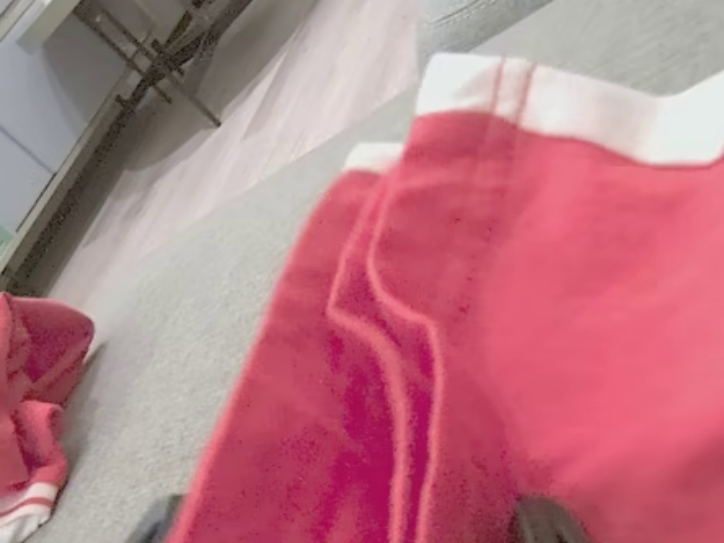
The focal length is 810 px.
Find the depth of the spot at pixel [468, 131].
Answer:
14.4 cm
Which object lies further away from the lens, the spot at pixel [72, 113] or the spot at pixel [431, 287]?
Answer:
the spot at pixel [72, 113]
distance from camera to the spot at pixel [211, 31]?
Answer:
245.4 cm
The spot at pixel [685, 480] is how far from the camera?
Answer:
9.3 cm
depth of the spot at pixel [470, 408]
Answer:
11.0 cm
